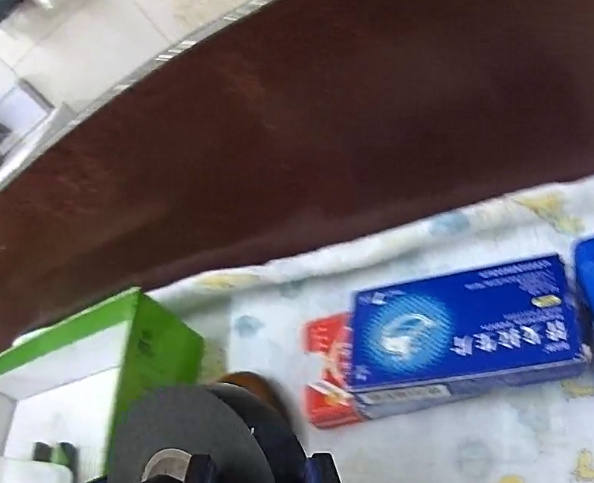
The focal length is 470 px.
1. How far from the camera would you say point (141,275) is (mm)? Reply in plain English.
Point (141,275) sits 327 mm from the camera.
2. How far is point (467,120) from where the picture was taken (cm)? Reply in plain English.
From the viewpoint of this photo, point (467,120) is 21.3 cm away.
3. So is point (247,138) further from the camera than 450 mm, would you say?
No
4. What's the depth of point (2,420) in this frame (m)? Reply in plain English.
Point (2,420) sits 0.389 m from the camera.
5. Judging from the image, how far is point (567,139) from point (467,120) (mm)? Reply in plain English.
The segment joining point (567,139) and point (467,120) has a length of 56 mm.
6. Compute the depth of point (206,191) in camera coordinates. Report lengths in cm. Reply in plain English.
The range from the camera to point (206,191) is 26.5 cm.
